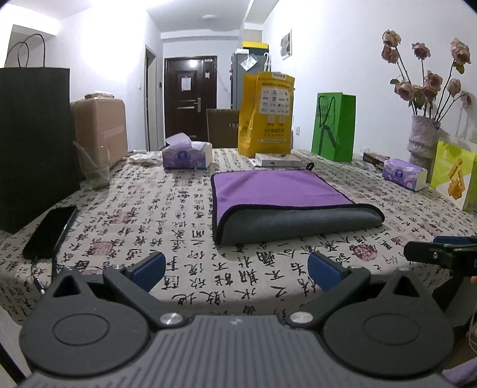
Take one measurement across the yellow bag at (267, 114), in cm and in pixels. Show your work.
Actual size ≈ 19.2 cm
Edges: (239, 113), (292, 116)
Apparent size = √((292 - 239)² + (116 - 113)²) = 53 px
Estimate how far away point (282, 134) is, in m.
0.759
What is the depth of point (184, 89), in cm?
431.7
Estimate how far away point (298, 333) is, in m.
0.051
